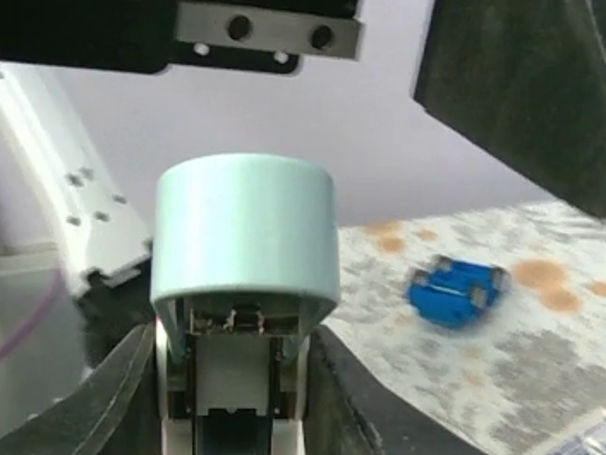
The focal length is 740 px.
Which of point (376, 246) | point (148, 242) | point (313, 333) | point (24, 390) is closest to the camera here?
point (313, 333)

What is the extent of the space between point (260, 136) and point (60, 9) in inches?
24.79

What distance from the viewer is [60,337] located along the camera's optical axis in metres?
0.686

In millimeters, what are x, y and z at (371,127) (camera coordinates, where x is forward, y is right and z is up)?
(780, 68, 102)

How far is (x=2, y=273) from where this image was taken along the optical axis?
804mm

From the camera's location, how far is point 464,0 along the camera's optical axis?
0.498 feet

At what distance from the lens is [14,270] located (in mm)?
805

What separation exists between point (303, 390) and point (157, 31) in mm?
84

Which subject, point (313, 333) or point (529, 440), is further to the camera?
point (529, 440)

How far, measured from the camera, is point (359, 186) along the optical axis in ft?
2.670

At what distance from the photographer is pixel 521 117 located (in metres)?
0.133

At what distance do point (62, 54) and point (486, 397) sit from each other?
0.463 m

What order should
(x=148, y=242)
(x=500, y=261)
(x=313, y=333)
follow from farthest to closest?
(x=500, y=261) > (x=148, y=242) > (x=313, y=333)

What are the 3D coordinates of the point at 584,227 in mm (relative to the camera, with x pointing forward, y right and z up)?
(725, 263, -1)

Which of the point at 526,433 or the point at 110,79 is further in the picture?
the point at 110,79

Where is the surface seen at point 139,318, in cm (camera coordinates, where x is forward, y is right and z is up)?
(46.3, -10.4, -5.8)

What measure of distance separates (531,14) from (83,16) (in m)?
0.090

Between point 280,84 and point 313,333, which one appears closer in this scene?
point 313,333

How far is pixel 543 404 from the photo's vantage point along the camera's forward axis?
540mm

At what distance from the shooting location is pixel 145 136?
78.0cm

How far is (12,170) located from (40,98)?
1.119 ft

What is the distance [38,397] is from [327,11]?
0.526 m

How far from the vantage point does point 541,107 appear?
12.8 centimetres
